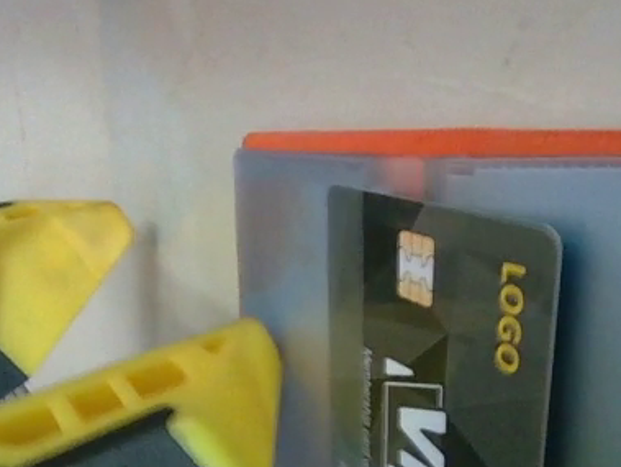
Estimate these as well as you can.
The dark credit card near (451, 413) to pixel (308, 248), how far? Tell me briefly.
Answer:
Straight line: 5.2 centimeters.
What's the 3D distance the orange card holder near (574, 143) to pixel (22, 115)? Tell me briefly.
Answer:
Around 36.5 centimeters.
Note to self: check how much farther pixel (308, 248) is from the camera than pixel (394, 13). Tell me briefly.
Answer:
It's 2.0 centimeters deeper.
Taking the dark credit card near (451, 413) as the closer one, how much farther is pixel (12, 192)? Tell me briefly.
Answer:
It's 34.5 centimeters deeper.
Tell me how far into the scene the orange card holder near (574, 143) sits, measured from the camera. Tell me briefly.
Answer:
Estimated at 8.7 centimeters.
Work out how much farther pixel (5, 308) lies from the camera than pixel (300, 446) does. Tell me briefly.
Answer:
Around 6.4 centimeters deeper.
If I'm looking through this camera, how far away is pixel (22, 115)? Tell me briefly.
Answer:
Looks like 38.8 centimeters.
